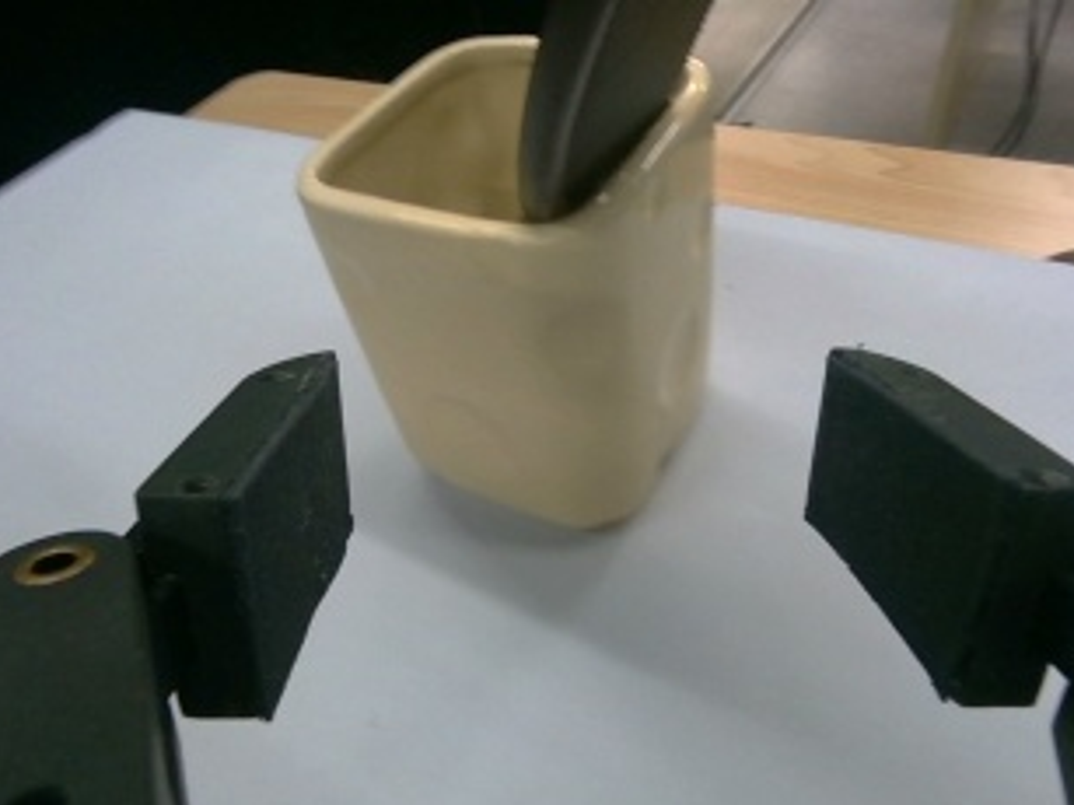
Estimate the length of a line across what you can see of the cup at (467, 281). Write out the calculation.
True span ≈ 10.0 cm
Opposite edges: (334, 281), (711, 281)
Apparent span = 711 − 334 = 377 px
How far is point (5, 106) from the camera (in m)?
0.975
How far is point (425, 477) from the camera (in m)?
0.255
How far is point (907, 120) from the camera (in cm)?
154.2
